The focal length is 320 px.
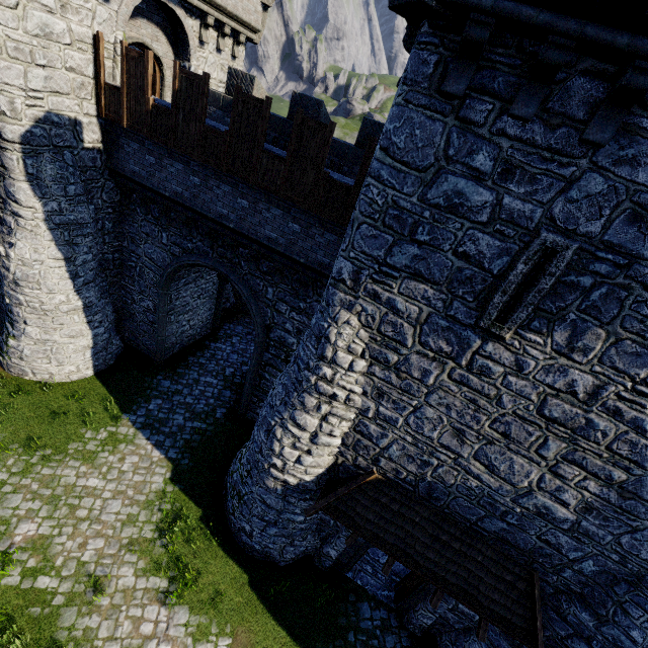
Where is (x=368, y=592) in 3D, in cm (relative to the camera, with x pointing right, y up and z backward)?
(147, -897, -1081)

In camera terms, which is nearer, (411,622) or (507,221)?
(507,221)

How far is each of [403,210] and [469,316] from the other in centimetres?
229

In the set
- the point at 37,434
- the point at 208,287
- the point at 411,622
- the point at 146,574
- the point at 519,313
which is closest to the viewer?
the point at 519,313

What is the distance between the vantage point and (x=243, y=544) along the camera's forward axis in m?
10.7

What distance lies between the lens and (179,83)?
29.9 feet

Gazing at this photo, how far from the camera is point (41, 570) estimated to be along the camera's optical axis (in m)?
8.85

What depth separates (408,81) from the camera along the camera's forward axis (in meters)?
5.04

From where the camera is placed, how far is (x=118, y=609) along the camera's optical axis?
28.6 ft

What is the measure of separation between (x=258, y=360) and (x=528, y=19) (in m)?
11.6

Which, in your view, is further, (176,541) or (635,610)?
(176,541)

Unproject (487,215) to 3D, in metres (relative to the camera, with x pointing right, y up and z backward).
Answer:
(2.65, 1.77, -5.26)

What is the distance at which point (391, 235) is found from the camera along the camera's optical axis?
598 cm

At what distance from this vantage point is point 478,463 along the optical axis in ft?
23.6

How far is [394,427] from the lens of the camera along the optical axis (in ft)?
25.3

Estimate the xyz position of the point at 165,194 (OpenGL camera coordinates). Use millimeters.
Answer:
(-5410, 4408, -11062)

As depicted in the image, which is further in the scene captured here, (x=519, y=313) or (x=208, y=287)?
(x=208, y=287)

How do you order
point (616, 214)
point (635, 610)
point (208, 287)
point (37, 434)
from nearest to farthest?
point (616, 214) → point (635, 610) → point (37, 434) → point (208, 287)

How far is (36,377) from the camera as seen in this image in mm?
13211

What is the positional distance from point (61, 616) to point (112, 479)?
363cm

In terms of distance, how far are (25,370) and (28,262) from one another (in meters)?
4.77

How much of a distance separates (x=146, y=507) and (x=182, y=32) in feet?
55.9

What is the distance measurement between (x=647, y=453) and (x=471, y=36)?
728 cm
